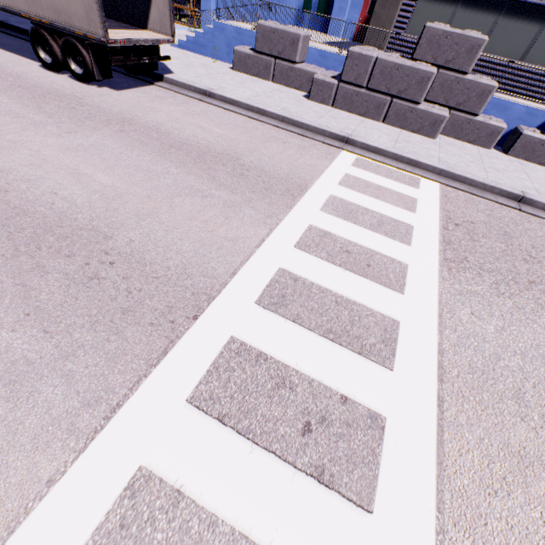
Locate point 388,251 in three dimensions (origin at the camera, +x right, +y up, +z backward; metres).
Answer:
(2.10, 0.38, -4.93)

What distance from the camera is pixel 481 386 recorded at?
3301 millimetres

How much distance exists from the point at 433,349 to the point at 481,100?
1030cm

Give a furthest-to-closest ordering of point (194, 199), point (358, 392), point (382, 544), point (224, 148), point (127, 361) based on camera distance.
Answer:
1. point (224, 148)
2. point (194, 199)
3. point (358, 392)
4. point (127, 361)
5. point (382, 544)

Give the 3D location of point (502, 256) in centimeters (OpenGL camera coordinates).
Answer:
(462, 32, -547)

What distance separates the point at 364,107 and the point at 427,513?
11.4m

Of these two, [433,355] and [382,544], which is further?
[433,355]

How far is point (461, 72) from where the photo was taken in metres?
9.16

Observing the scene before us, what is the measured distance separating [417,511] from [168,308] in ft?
10.3

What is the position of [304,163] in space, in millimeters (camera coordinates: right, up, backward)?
(821, 2791, -7004)

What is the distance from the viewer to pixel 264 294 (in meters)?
3.74

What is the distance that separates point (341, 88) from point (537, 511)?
11.6 m

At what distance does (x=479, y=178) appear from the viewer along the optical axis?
761 cm

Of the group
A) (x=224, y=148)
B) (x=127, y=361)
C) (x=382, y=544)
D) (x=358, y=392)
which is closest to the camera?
(x=382, y=544)

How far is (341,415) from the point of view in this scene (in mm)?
2779

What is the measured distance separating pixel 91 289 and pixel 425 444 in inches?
160

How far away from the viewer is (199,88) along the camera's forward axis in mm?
9320

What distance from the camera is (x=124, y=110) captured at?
7.49 meters

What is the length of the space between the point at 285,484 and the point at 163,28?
40.9ft

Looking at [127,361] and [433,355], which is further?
[433,355]

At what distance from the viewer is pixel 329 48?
11898 millimetres

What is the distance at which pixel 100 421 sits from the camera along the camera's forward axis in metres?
2.40

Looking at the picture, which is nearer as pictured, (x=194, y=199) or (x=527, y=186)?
(x=194, y=199)
